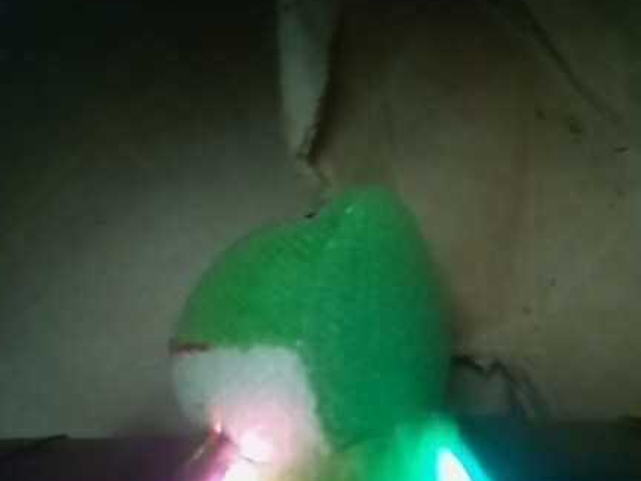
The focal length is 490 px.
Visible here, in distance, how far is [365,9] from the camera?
0.09m

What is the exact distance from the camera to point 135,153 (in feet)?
0.29

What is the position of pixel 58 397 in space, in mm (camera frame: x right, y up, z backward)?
(-48, -28, -85)

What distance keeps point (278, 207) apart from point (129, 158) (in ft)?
0.09

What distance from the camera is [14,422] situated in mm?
84

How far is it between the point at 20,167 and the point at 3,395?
0.137ft

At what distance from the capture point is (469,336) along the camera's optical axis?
3.52 inches

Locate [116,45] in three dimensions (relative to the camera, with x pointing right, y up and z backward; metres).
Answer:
(-0.036, 0.034, -0.087)

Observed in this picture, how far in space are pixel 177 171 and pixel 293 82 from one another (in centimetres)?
2.6

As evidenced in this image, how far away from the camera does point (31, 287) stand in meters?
0.09

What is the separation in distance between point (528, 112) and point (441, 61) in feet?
0.06

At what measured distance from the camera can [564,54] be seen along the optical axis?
0.09 meters

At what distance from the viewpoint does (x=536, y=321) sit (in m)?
0.09

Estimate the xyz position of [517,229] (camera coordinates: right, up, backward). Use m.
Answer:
(0.036, 0.002, -0.091)

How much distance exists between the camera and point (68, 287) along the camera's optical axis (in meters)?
0.09

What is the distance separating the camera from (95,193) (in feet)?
0.29
